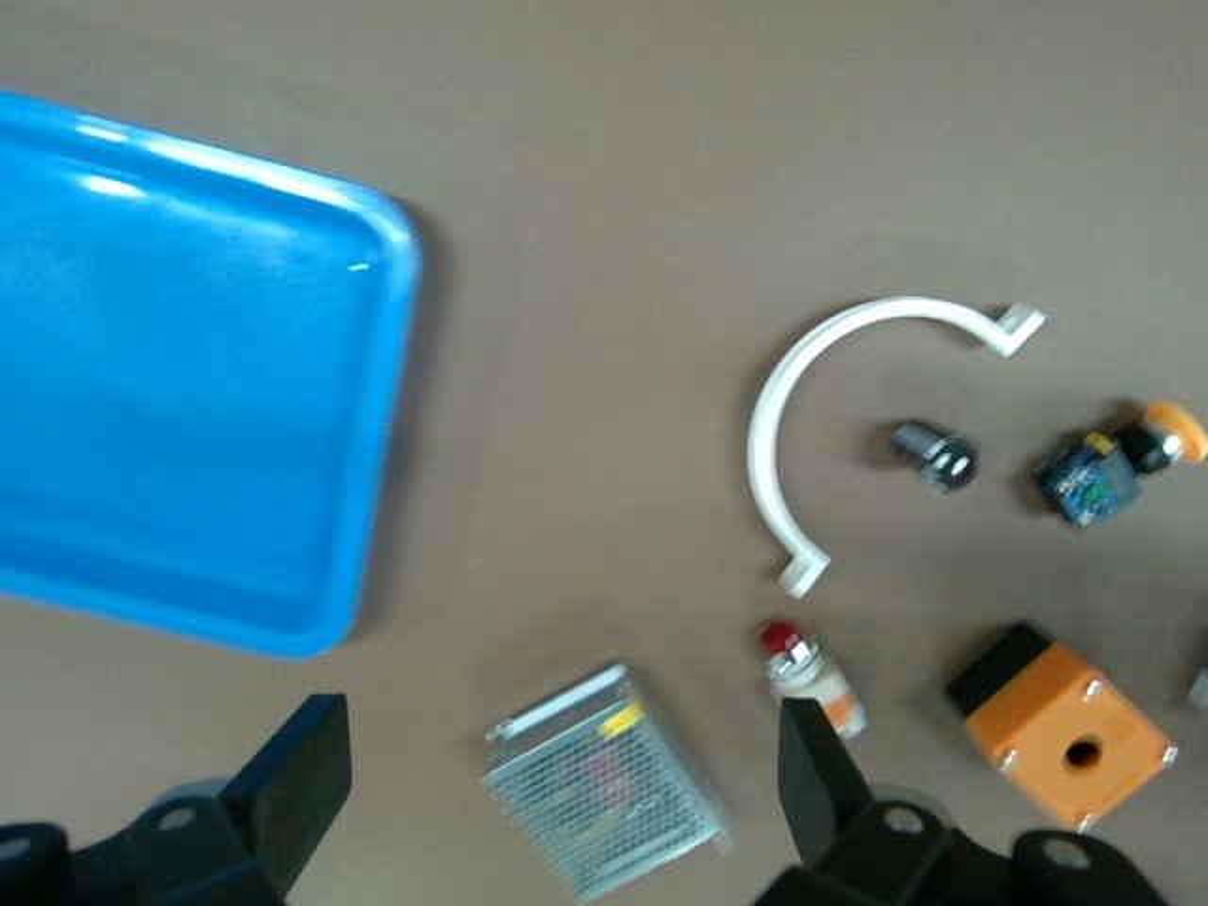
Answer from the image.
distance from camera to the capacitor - 0.374 m
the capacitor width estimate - 0.025 m
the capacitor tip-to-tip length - 0.048 m
